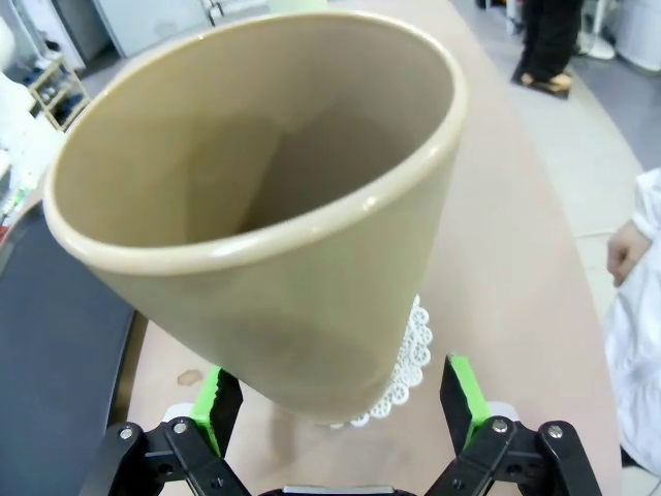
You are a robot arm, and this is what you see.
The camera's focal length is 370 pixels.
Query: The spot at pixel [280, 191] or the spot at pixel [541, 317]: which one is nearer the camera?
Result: The spot at pixel [280, 191]
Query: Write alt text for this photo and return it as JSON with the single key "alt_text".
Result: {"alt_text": "A large beige cup-shaped container above a white lacy doily on a table, with black and green gripper fingers at the bottom edge."}
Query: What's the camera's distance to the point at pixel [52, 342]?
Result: 9.3 inches
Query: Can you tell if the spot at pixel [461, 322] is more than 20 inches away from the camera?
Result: No
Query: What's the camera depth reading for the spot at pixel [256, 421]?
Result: 7.2 inches
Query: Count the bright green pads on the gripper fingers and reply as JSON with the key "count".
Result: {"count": 2}
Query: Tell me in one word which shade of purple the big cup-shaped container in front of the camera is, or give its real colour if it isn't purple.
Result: Beige
